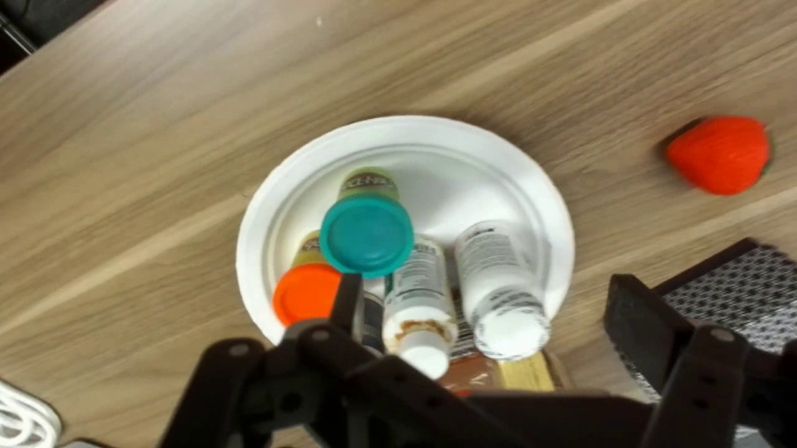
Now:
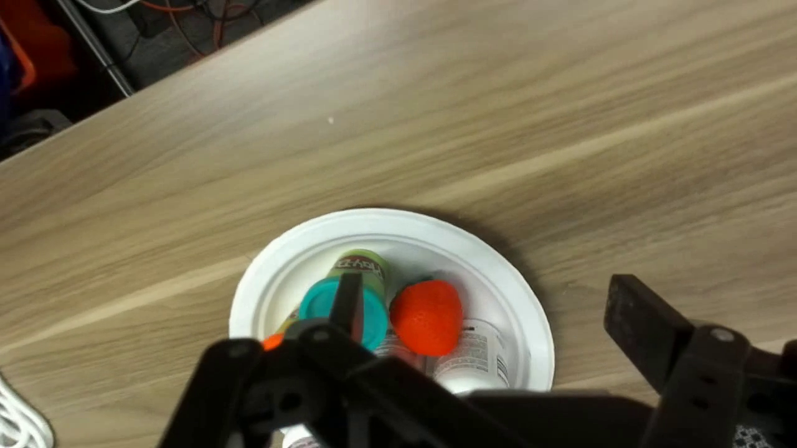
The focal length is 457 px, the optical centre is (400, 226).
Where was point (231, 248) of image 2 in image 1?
[225, 187]
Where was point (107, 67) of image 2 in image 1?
[2, 27]
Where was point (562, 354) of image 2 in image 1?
[581, 242]
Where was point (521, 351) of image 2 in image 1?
[541, 243]
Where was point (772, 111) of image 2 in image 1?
out of view
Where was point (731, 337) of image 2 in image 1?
on the gripper
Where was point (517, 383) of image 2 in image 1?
[539, 275]
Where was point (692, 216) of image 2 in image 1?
[703, 79]
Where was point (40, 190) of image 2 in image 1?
out of view
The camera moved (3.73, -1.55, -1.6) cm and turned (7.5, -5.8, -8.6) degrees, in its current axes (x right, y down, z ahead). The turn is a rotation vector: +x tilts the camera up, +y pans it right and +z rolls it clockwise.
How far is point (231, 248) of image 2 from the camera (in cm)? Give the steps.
In image 1: (225, 187)
Lens distortion: small
Corrected for the turn = (225, 187) rotated by (-7.5, 5.8, 8.6) degrees = (280, 226)
Parallax in x = 280 - 231 = 49 px
Pixels from centre = 280 - 400 = -120 px
Depth = (focal length * move right - pixels from centre * move ahead) / parallax = (457 * 3.73 - (-120) * (-1.6)) / 49 = (1704.61 - 192) / 49 = 1512.61 / 49 = 30.9 cm
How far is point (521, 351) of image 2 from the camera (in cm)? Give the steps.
In image 1: (541, 243)
Lens distortion: small
Corrected for the turn = (541, 243) rotated by (-7.5, 5.8, 8.6) degrees = (587, 331)
Parallax in x = 587 - 521 = 66 px
Pixels from centre = 587 - 400 = 187 px
Depth = (focal length * move right - pixels from centre * move ahead) / parallax = (457 * 3.73 - 187 * (-1.6)) / 66 = (1704.61 - (-299.2)) / 66 = 2003.81 / 66 = 30.4 cm
